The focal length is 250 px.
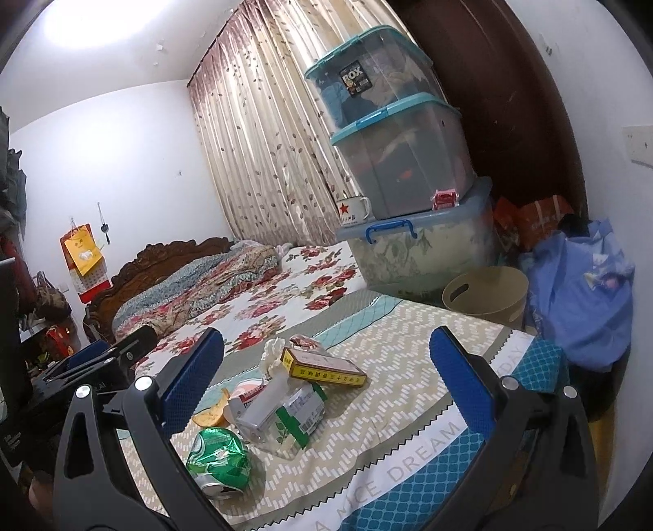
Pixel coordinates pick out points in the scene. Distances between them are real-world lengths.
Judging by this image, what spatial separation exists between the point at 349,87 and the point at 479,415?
89.7cm

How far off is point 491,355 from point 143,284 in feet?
8.26

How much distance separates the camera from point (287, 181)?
5.928ft

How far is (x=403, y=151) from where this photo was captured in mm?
630

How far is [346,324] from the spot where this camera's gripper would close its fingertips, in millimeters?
481

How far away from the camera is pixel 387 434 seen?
0.25m

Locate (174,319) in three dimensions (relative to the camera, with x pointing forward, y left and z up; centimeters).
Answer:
(132.8, 94.2, -35.3)

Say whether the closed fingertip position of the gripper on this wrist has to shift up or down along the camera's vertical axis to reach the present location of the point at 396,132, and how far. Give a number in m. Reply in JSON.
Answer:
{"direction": "up", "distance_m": 0.392}

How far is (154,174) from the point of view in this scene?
2070mm

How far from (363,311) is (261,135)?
1720mm

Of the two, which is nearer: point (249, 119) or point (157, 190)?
point (249, 119)

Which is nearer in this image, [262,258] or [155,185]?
[262,258]

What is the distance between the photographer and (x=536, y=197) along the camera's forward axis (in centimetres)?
99.4

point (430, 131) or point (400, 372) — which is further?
point (430, 131)

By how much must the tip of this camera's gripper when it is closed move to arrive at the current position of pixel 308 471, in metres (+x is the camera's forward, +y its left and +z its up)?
(0.095, 0.023, -0.213)

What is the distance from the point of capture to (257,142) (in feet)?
6.03

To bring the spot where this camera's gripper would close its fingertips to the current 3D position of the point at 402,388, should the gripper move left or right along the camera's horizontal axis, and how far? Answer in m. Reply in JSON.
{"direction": "right", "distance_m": 0.109}

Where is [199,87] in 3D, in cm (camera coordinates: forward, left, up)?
(208.8, 145.1, 200.2)

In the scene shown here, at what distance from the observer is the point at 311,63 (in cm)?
122.2

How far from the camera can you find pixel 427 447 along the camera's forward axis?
21.0 cm

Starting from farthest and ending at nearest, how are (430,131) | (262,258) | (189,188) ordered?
(189,188)
(262,258)
(430,131)

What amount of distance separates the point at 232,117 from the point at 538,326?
2.53 m

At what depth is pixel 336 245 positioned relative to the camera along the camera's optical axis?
1.67m

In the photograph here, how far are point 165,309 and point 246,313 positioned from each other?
2.717 ft

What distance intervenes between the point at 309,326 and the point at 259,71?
1930 mm

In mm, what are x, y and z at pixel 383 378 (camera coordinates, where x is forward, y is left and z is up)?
(356, -89, -179)

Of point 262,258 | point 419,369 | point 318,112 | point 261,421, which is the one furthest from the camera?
point 262,258
